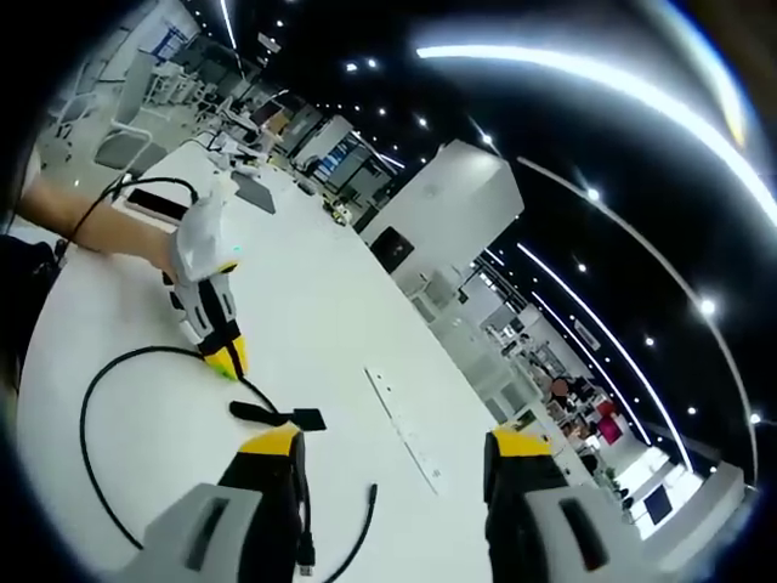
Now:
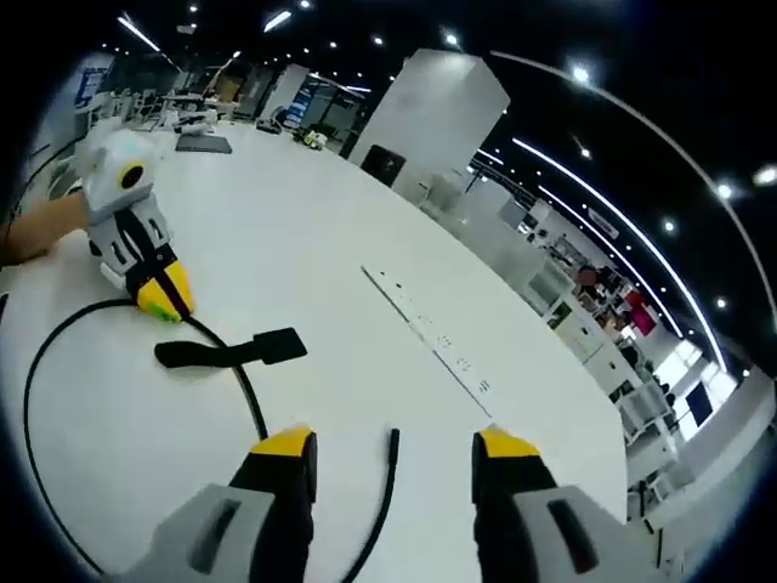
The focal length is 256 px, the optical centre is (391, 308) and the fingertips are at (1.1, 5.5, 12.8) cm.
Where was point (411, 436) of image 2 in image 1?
[383, 492]
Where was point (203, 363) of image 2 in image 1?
[262, 421]
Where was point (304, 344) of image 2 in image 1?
[324, 422]
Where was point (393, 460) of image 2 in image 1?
[372, 502]
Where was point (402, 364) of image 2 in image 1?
[383, 448]
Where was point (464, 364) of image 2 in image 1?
[424, 456]
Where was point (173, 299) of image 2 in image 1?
[235, 364]
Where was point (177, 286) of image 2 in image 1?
[239, 355]
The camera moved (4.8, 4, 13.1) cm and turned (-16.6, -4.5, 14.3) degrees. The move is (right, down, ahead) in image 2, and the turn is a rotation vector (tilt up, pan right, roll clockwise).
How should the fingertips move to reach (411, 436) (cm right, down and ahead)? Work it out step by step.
Match in image 1: (383, 492)
Lens distortion: too large to triangulate
Depth: about 21.6 cm
Right of the camera: about 1.9 cm
Down from the camera: about 11.9 cm
Offset = (right, down, depth) - fingertips = (1.9, 11.9, 21.6) - (1.1, 5.5, 12.8) = (0.8, 6.4, 8.8) cm
Between the fingers? no
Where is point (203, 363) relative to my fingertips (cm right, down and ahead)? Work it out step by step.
Match in image 1: (262, 421)
Lens distortion: too large to triangulate
Depth: about 15.9 cm
Right of the camera: about -14.8 cm
Down from the camera: about 4.4 cm
Offset = (right, down, depth) - fingertips = (-14.8, 4.4, 15.9) - (1.1, 5.5, 12.8) = (-15.9, -1.1, 3.1) cm
Between the fingers? no
